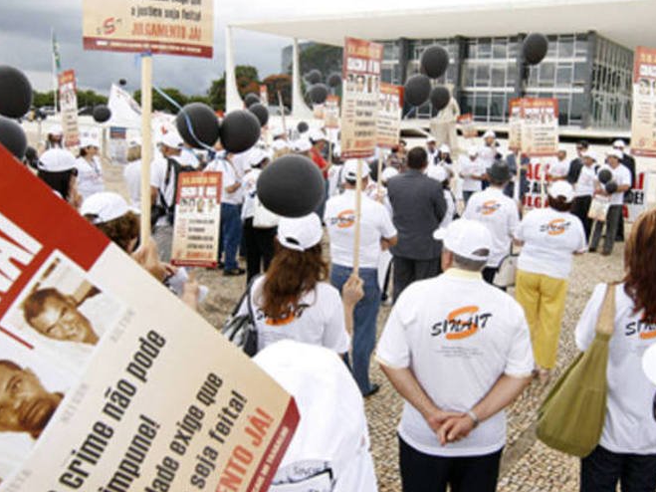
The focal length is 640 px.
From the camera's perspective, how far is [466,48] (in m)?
37.9

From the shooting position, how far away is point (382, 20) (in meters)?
36.0

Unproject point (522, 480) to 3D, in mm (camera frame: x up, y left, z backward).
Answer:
(-1609, -1324, -4431)

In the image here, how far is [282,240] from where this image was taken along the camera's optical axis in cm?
346

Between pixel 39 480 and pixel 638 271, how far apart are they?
2989 millimetres

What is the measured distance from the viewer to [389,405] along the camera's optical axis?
559 centimetres

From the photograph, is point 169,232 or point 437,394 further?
point 169,232

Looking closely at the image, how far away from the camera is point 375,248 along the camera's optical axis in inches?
234

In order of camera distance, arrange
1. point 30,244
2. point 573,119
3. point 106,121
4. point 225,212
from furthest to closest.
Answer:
point 573,119
point 106,121
point 225,212
point 30,244

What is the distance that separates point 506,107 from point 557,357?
3045 centimetres

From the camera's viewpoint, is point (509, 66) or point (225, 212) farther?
point (509, 66)

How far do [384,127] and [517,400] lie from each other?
3.36 meters

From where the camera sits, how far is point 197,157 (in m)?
9.31

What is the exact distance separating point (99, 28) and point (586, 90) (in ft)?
113

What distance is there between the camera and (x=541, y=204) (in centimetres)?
1160

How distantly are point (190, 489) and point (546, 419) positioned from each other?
2464mm

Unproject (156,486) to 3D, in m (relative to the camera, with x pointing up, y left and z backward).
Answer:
(-0.37, 0.26, -0.94)

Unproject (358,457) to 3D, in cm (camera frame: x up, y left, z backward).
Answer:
(-53, -8, -160)

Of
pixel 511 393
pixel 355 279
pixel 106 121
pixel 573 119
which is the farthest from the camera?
pixel 573 119

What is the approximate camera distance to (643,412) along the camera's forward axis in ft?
10.0

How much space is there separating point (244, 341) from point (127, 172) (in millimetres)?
6419

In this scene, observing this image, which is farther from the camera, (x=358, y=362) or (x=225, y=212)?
(x=225, y=212)

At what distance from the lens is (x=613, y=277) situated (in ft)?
36.7
